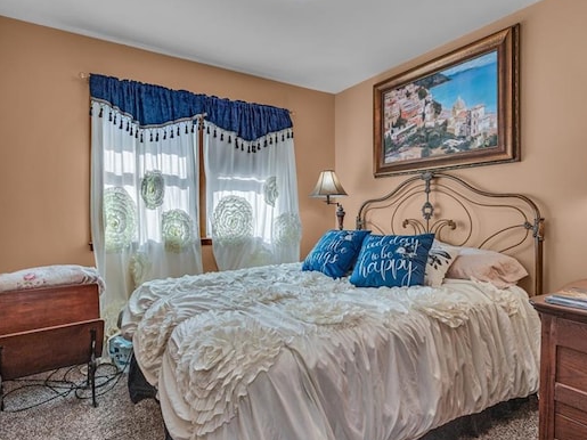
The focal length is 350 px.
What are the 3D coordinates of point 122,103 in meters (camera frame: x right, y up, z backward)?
(-1.37, 0.94, -2.71)

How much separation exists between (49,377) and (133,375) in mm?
894

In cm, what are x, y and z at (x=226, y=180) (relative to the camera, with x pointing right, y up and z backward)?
(-64, 37, -325)

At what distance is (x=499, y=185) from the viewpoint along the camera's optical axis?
2589mm

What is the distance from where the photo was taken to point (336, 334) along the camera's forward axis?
1.41 meters

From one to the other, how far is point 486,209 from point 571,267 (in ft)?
2.04

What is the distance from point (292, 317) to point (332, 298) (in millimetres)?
410

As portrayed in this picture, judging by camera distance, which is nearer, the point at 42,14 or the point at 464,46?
the point at 42,14

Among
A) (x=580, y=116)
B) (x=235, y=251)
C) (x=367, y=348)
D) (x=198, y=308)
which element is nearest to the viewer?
(x=367, y=348)

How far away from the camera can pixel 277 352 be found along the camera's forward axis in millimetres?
1239

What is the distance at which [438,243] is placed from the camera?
265cm

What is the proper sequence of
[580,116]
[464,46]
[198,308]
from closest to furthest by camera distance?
[198,308], [580,116], [464,46]

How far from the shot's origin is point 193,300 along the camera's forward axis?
5.96 feet

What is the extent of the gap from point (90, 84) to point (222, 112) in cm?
110

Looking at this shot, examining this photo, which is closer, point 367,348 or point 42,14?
point 367,348

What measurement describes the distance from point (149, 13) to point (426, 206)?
8.31 ft

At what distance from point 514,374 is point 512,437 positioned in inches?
11.9

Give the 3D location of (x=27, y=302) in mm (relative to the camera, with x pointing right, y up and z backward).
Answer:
(-1502, -466, -1898)

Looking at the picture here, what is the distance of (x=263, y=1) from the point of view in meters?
2.20

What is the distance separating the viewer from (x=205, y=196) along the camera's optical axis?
124 inches

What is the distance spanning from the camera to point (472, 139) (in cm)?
270

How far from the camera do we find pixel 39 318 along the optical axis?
1921 mm

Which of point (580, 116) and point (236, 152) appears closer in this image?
point (580, 116)
